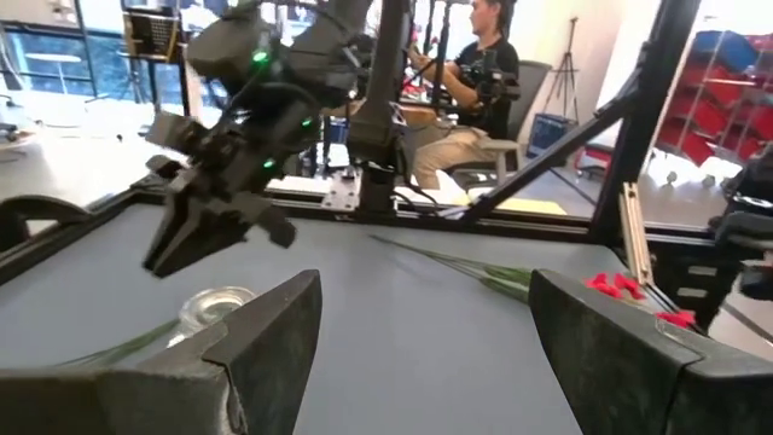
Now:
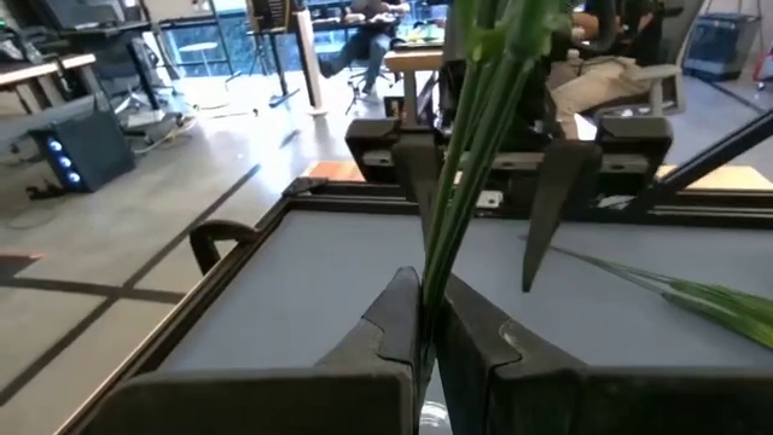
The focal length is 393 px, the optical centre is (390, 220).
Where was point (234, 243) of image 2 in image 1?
[55, 223]
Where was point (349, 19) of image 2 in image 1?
hidden
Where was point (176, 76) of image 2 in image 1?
[18, 86]
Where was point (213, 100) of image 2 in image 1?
[64, 119]
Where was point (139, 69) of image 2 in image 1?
out of view
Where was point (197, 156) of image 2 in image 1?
[31, 175]
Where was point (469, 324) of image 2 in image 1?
on the gripper
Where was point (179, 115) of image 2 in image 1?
[12, 128]
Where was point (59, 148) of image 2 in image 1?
out of view
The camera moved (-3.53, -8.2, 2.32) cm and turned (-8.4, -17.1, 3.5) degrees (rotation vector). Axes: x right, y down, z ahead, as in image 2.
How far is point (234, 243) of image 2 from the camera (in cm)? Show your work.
Same point in image 1: (55, 223)
Lens distortion: small
Without the rotation = (55, 223) rotated by (8.4, 17.1, -3.5) degrees = (218, 183)
Parallax in y = 183 − 243 = -60 px
Pixels from centre = 183 − 220 = -37 px
Depth = (focal length × move down − pixels from centre × move ahead) ÷ parallax = (393 × (-8.2) − (-37) × 2.32) ÷ (-60) = (-3222.6 − (-85.84)) ÷ (-60) = -3136.76 ÷ (-60) = 52.3 cm
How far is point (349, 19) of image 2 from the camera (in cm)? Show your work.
Same point in image 1: hidden, so can't triangulate
Estimated depth ≈ 341.7 cm
